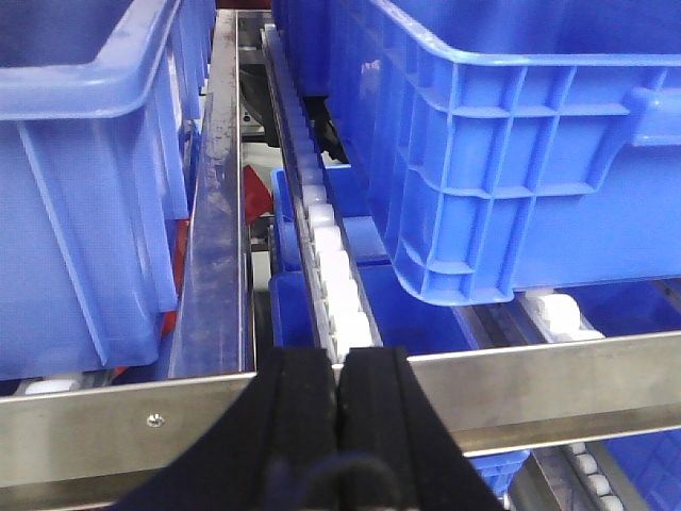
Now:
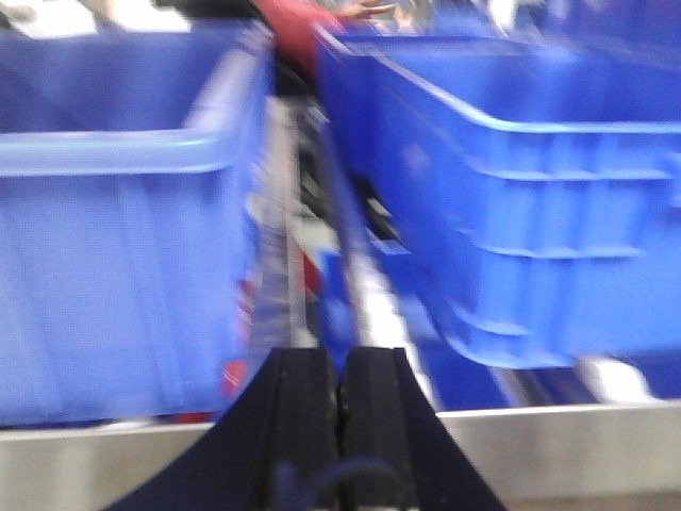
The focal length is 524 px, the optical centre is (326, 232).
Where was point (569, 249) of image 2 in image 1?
[524, 188]
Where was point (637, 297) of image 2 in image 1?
[586, 234]
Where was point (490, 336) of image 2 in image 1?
[437, 276]
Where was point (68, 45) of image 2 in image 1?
out of view
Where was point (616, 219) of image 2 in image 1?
[571, 157]
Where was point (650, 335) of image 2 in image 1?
[596, 270]
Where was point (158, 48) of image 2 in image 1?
out of view
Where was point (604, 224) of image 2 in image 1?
[559, 161]
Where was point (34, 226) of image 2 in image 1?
out of view
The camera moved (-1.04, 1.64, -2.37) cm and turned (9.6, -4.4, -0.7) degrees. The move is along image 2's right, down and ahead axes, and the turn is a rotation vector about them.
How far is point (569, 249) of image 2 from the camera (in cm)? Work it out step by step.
Match in image 1: (524, 188)
Lens distortion: small
With the camera's turn undone = (524, 188) rotated by (-9.6, 4.4, 0.7) degrees = (572, 279)
Disparity in y = 279 − 249 = 30 px
Pixels from centre = 279 − 232 = 47 px
Depth = (focal length × move down − pixels from centre × move ahead) ÷ disparity = (524 × 1.64 − 47 × (-2.37)) ÷ 30 = (859.36 − (-111.39)) ÷ 30 = 970.75 ÷ 30 = 32.4 cm
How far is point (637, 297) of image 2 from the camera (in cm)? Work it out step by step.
Match in image 1: (586, 234)
Lens distortion: small
With the camera's turn undone = (586, 234) rotated by (-9.6, 4.4, 0.7) degrees = (642, 328)
Disparity in y = 328 − 297 = 31 px
Pixels from centre = 328 − 232 = 96 px
Depth = (focal length × move down − pixels from centre × move ahead) ÷ disparity = (524 × 1.64 − 96 × (-2.37)) ÷ 31 = (859.36 − (-227.52)) ÷ 31 = 1086.88 ÷ 31 = 35.1 cm
